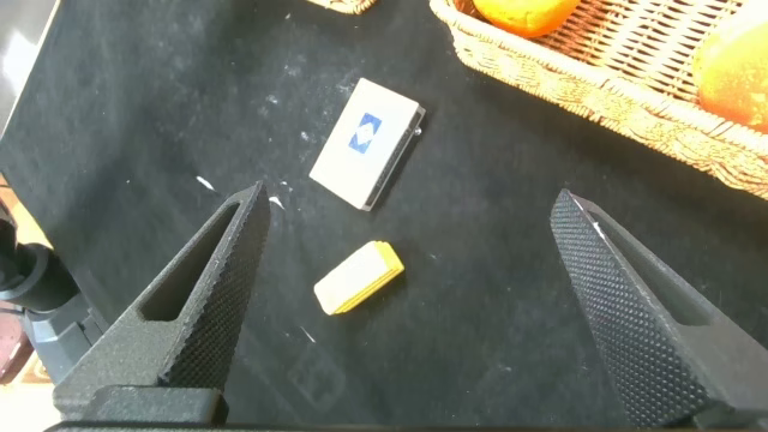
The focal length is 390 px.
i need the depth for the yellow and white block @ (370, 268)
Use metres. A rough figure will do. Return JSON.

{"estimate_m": 0.30}

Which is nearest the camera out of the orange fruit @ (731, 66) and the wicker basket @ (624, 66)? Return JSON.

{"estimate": "orange fruit"}

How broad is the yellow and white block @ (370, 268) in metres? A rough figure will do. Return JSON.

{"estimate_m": 0.03}

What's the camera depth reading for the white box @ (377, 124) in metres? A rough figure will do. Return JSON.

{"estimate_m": 0.33}

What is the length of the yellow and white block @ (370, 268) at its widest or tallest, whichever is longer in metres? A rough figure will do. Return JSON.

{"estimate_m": 0.07}

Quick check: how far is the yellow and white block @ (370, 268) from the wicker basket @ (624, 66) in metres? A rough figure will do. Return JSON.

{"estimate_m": 0.23}

